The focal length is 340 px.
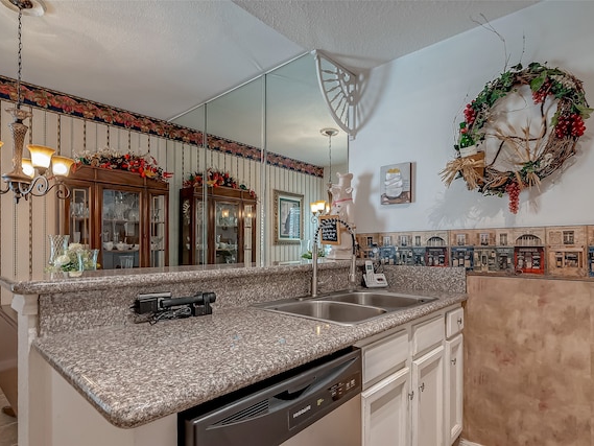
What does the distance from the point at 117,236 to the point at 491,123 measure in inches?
136

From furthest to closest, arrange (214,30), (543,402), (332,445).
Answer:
(214,30) > (543,402) > (332,445)

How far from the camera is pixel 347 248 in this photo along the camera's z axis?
234 cm

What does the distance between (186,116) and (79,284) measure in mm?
3332

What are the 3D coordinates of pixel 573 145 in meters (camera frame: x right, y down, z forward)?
(1.34, -0.37, 1.68)

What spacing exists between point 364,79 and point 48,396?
8.49ft

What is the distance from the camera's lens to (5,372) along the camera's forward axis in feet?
6.62

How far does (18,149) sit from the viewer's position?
2181 mm

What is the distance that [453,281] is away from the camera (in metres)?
2.08

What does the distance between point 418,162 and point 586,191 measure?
2.87 ft

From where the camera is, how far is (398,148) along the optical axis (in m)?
2.36

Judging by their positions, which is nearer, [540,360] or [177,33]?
[540,360]

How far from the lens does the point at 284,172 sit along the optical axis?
347 centimetres

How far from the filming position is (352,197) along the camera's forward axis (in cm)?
248

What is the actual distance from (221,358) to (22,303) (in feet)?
2.16

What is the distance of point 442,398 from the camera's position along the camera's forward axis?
5.65 ft

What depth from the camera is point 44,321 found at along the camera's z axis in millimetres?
1042

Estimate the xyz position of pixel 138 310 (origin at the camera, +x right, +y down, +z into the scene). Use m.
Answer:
(-0.58, 0.32, 1.23)

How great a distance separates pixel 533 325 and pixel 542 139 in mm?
962

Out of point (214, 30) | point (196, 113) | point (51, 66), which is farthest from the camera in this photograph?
point (196, 113)

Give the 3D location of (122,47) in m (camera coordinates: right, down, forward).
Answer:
(-1.34, -1.34, 2.57)

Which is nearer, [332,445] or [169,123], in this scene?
[332,445]
